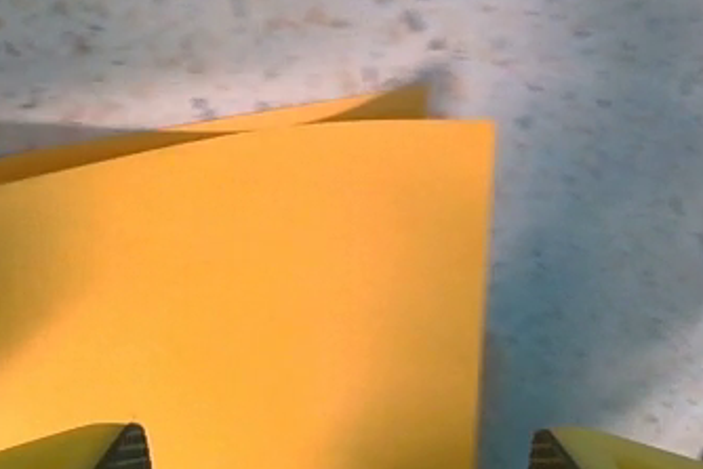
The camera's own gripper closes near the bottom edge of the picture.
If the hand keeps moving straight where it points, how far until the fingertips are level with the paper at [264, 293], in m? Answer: approx. 0.046 m
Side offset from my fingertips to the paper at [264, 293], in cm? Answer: left: 1.3 cm
